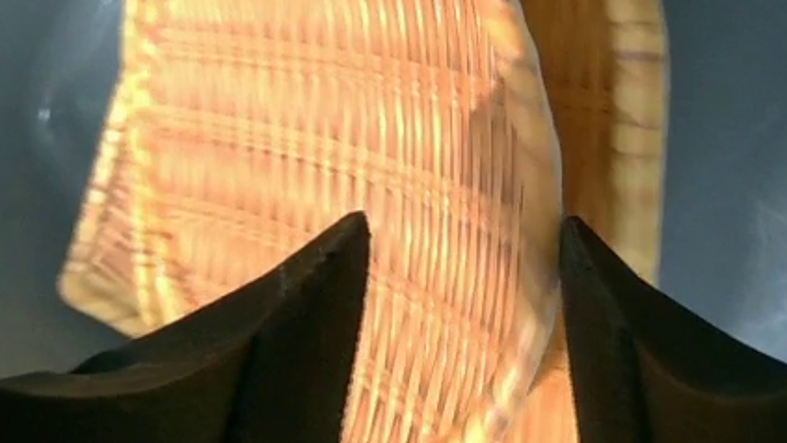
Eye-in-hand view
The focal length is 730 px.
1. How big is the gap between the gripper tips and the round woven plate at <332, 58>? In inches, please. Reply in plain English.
Measured from the fingertips, the round woven plate at <332, 58> is 3.0 inches away.
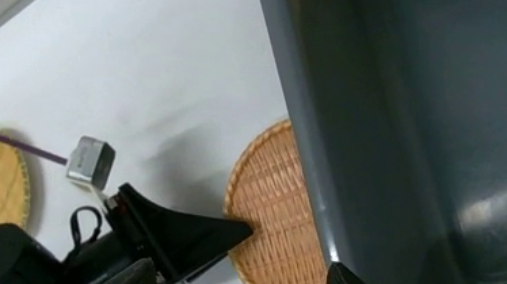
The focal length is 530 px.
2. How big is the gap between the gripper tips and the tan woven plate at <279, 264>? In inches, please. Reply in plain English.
Measured from the fingertips, the tan woven plate at <279, 264> is 13.0 inches away.
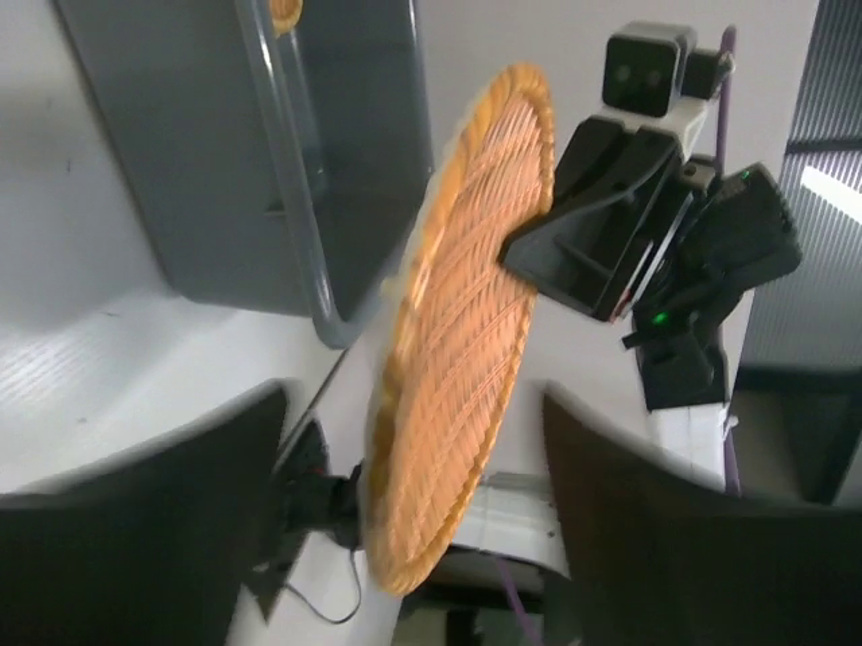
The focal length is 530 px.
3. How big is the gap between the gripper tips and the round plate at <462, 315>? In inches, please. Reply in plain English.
Measured from the fingertips, the round plate at <462, 315> is 2.4 inches away.
